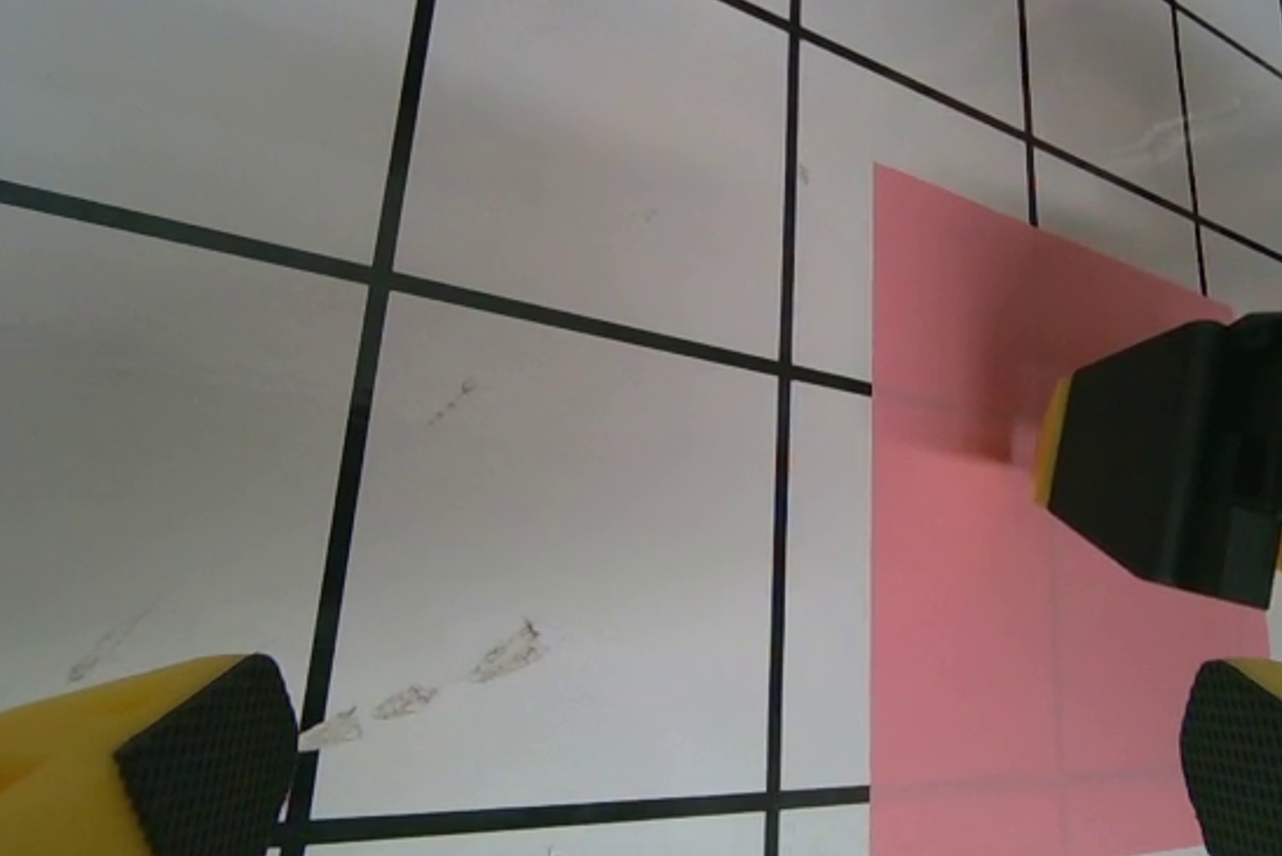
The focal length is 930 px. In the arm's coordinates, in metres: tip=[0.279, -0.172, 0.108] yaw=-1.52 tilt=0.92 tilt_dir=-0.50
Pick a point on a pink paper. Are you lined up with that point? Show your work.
Pink paper: pixel (1034, 667)
Spot straight below the gripper: (429, 666)
Error right in the image ≈ 0.171 m
Error up in the image ≈ -0.003 m
Image right, in the arm's axes = (cos(yaw), sin(yaw)) = (cos(-1.52), sin(-1.52)) = (0.051, -0.999)
Image up, in the arm's axes = (-sin(yaw), cos(yaw)) = (0.999, 0.051)
Move = error right × image right + error up × image up = 0.171 × (0.051, -0.999) + (-0.003) × (0.999, 0.051) = (0.006, -0.171) m
Target = tip + move = (0.279, -0.172) + (0.006, -0.171) = (0.285, -0.343) m
Distance to move = √(0.006² + (-0.171)²) = 0.171 m
Lined up (within 0.02 m)? 0.171 ≥ 0.02, so no
